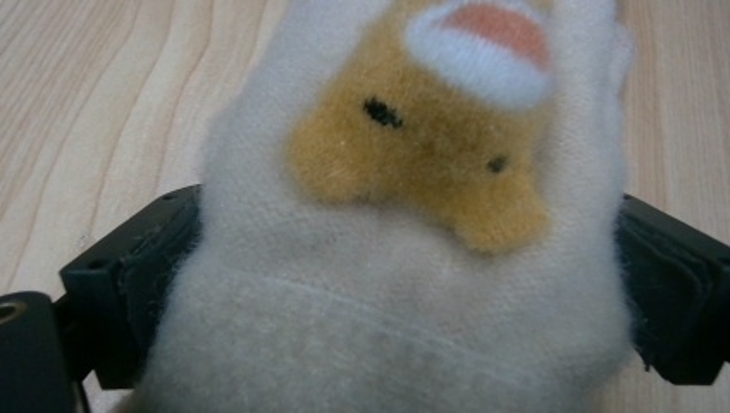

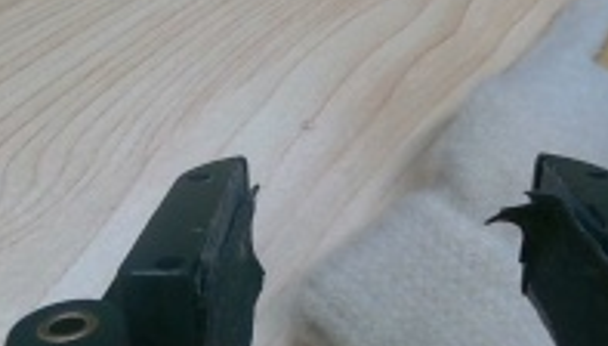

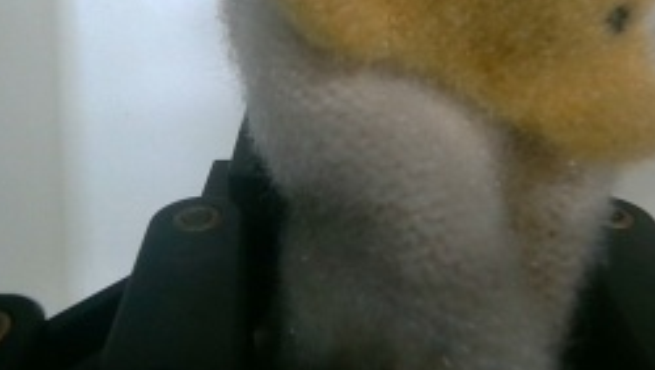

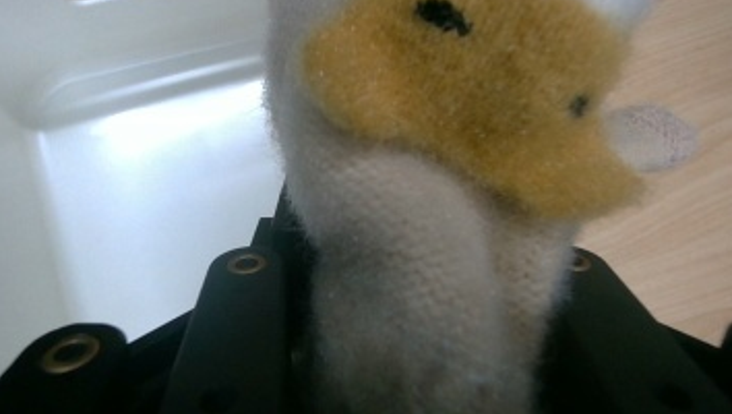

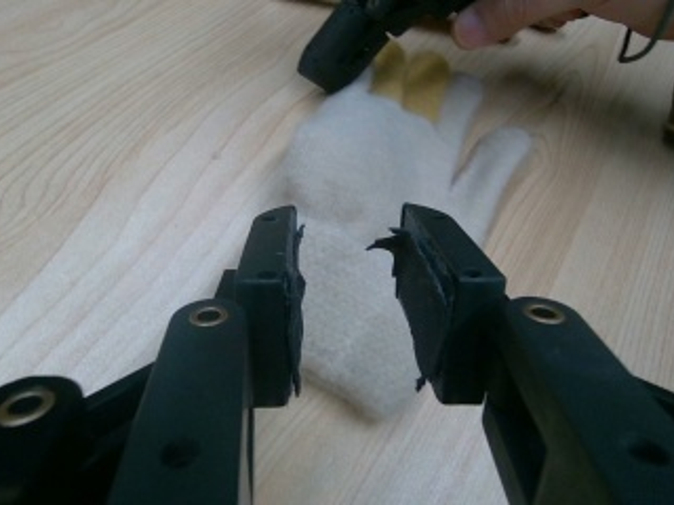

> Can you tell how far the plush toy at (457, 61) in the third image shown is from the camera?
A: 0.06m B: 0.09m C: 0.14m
A
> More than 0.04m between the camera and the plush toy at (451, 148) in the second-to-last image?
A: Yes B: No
A
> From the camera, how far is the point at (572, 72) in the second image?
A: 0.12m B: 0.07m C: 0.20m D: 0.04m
C
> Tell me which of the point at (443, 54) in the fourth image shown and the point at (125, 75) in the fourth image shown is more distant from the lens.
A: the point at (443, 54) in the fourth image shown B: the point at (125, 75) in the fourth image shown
B
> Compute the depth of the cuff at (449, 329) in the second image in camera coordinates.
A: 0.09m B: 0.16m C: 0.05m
B
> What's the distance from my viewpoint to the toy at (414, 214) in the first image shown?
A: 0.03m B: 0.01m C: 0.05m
C
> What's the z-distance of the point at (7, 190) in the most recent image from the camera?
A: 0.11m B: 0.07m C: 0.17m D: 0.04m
C
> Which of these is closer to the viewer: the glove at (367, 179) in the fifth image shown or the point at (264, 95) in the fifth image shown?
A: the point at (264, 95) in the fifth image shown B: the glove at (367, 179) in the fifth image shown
B
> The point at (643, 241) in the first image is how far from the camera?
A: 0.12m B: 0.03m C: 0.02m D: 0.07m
D
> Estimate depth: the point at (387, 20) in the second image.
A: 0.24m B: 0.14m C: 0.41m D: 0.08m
A
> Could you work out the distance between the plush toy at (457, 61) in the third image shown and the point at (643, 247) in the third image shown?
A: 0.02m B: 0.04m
B
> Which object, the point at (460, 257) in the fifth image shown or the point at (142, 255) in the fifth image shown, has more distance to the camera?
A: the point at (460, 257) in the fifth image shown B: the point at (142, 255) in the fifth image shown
B
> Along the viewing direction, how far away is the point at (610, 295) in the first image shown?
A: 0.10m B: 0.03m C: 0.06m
C
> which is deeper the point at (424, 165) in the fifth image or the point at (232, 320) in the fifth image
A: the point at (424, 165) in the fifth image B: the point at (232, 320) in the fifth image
A
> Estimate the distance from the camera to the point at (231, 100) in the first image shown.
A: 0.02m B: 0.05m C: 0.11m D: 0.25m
C
